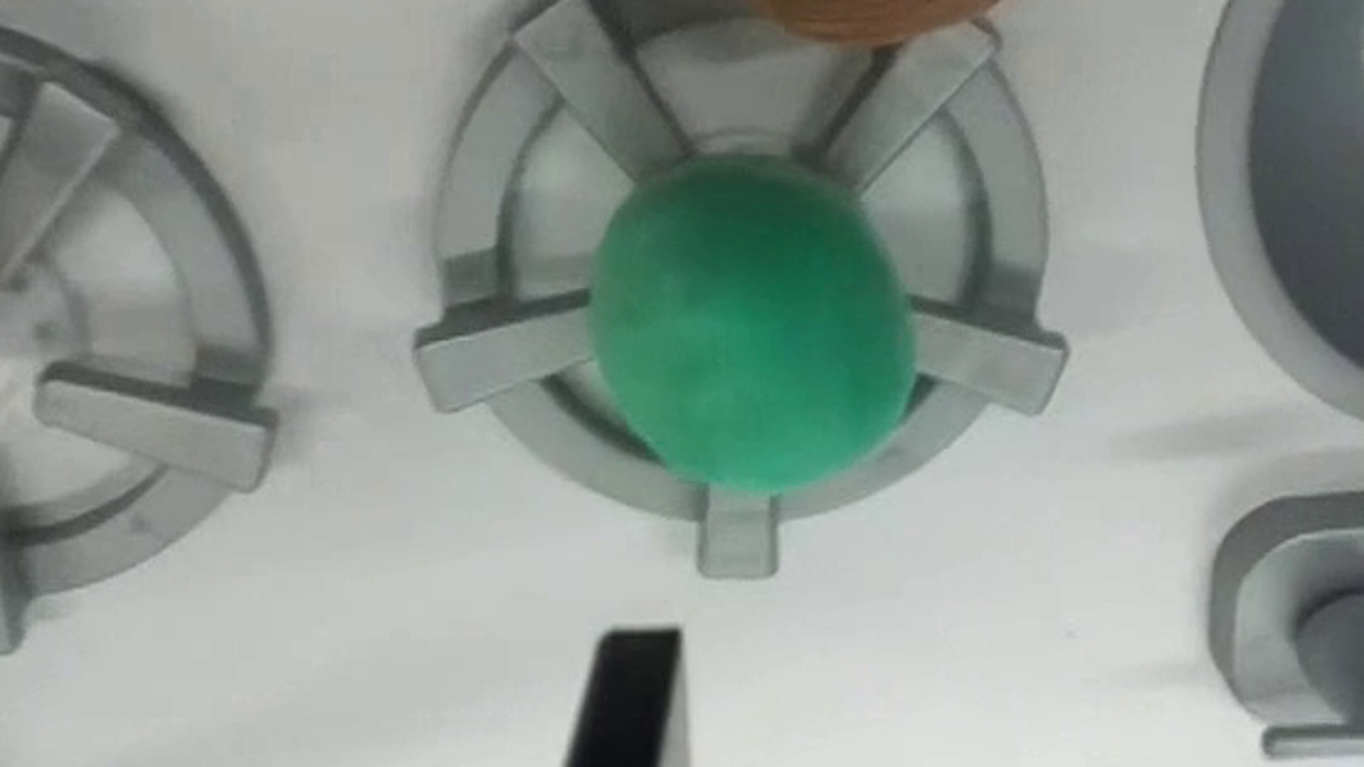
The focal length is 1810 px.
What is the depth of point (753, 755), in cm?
44.7
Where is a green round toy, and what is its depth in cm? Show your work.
Pixel: (748, 299)
Edges: (671, 170), (824, 477)
Apparent size = √((824 - 671)² + (477 - 170)²) = 343 px
Real size ≈ 6.0 cm
Depth = focal length · real size / apparent size = 1810 · 6.0 / 343 = 31.7 cm
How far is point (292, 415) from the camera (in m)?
0.399
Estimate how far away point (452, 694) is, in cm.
43.4
